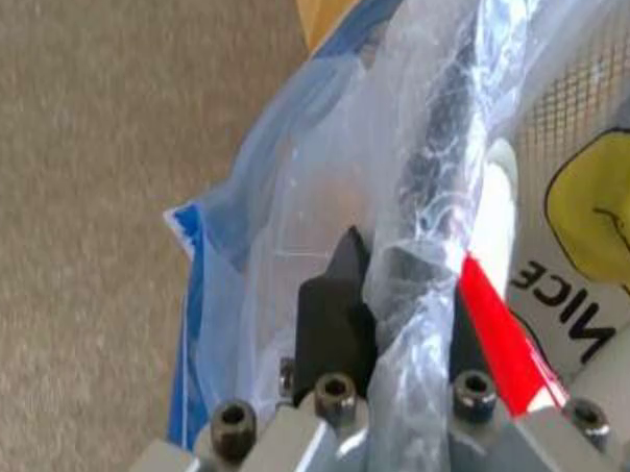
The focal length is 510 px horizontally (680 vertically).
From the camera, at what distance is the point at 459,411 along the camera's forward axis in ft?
0.328

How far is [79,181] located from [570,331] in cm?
38.5

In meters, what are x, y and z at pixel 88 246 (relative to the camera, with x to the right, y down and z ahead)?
(-0.188, 0.007, 0.424)

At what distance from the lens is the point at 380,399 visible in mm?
104

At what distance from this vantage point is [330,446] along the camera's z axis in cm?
9.0

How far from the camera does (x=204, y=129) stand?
1.579ft

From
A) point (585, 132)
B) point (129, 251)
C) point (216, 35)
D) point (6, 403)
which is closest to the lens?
point (585, 132)

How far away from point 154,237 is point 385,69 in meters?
0.332

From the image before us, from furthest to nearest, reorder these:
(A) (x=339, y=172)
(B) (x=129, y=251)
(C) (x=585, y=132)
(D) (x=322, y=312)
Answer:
(B) (x=129, y=251) > (C) (x=585, y=132) > (A) (x=339, y=172) > (D) (x=322, y=312)

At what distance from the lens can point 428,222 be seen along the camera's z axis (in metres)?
0.116

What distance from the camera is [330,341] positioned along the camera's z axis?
11.3 centimetres

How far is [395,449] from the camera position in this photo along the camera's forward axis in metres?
0.097

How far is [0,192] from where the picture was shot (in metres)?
0.420

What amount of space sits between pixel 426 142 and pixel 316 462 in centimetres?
6.4

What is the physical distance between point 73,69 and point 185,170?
0.399ft

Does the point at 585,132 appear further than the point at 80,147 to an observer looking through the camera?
No

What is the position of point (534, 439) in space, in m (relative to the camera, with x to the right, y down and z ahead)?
(0.036, 0.025, 0.082)

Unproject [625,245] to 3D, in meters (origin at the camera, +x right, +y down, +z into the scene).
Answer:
(0.132, 0.003, 0.213)

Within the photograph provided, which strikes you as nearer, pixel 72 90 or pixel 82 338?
pixel 82 338

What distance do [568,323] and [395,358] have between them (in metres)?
0.158

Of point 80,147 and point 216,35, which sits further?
point 216,35

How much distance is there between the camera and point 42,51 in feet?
1.522

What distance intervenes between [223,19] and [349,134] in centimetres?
39.9
